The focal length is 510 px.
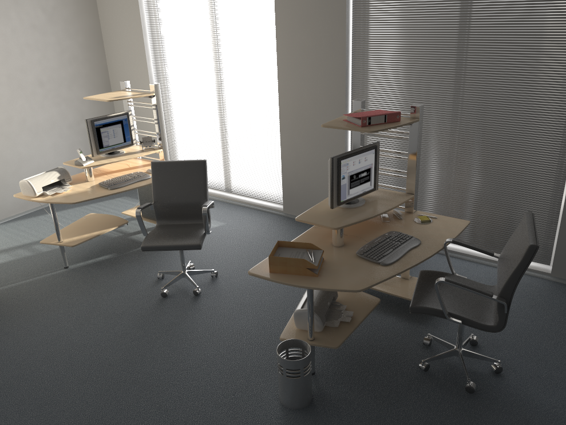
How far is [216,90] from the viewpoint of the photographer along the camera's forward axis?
5.90m

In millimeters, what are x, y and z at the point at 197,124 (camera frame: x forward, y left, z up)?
(6278, 1062, 1094)

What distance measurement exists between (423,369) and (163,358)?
179 cm

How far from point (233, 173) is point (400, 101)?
7.73 feet

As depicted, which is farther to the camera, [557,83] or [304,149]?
[304,149]

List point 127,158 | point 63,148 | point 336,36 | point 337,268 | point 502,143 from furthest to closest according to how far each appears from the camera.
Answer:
point 63,148
point 127,158
point 336,36
point 502,143
point 337,268

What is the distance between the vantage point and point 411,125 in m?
3.71

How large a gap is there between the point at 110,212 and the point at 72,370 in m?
2.95

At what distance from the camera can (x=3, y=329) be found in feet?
13.1

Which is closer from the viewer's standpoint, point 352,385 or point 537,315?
point 352,385

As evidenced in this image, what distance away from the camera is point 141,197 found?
18.1 ft

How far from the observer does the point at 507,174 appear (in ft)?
14.2

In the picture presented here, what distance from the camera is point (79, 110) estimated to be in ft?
21.6

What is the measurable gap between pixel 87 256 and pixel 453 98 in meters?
3.79

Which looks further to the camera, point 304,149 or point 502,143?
point 304,149

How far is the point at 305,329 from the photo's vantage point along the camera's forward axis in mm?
3349

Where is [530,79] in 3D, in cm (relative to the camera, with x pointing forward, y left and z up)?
(400, -195, 104)

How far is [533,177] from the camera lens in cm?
423

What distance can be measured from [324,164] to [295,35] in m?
1.31

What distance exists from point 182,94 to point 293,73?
1738mm

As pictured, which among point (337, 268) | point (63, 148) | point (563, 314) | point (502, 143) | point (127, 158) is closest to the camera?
point (337, 268)

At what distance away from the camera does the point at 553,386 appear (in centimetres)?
319

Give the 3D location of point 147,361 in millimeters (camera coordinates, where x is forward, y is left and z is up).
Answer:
(3566, 950, -1048)
